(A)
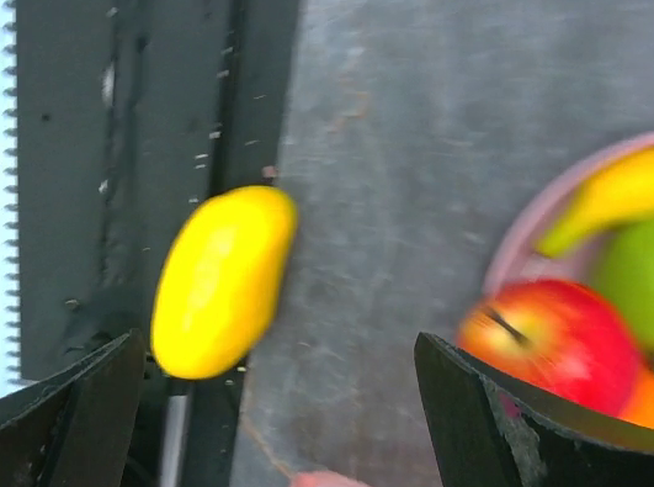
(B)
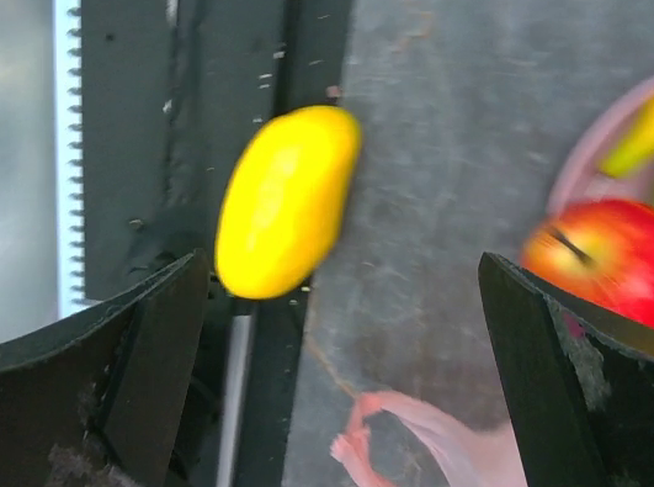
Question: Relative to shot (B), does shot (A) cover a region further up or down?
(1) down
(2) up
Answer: (2)

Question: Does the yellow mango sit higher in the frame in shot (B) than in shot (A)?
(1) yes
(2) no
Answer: (1)

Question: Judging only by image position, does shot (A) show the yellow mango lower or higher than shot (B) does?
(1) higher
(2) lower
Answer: (2)

